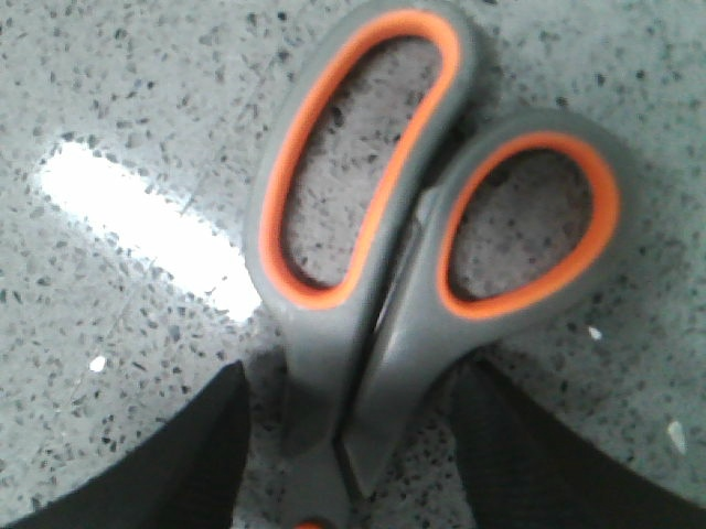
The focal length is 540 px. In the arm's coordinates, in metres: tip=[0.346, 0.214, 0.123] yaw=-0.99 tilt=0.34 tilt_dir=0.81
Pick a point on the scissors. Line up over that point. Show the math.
Scissors: pixel (364, 363)
Spot straight below the gripper: (360, 399)
Error right in the picture: about 0.001 m
Error up in the picture: about 0.009 m
Picture right, in the arm's axes = (cos(yaw), sin(yaw)) = (cos(-0.99), sin(-0.99)) = (0.549, -0.836)
Picture up, in the arm's axes = (-sin(yaw), cos(yaw)) = (0.836, 0.549)
Move = error right * picture right + error up * picture up = 0.001 * (0.549, -0.836) + 0.009 * (0.836, 0.549) = (0.008, 0.004) m
Goal = tip + move = (0.346, 0.214) + (0.008, 0.004) = (0.354, 0.218) m
Distance to move = sqrt(0.008^2 + 0.004^2) = 0.009 m
Lined up before the move (within 0.02 m)? 0.009 < 0.02, so yes
